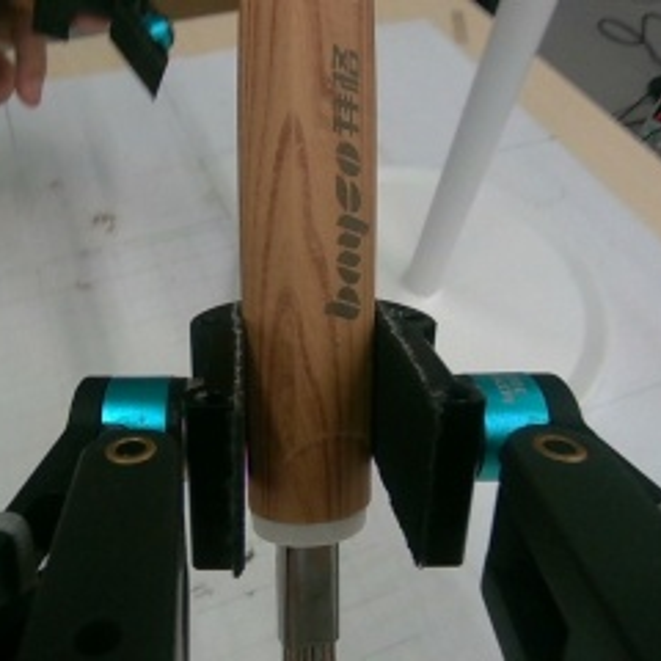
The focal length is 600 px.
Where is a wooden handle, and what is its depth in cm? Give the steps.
Location: (307, 37)
Opposite edges: (243, 263), (373, 263)
Apparent size = 373 - 243 = 130 px
True size: about 2.0 cm
Distance from the camera = focal length * true size / apparent size = 600 * 2.0 / 130 = 9.2 cm
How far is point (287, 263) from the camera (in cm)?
9.1
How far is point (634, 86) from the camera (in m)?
1.62
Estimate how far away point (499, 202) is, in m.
0.39
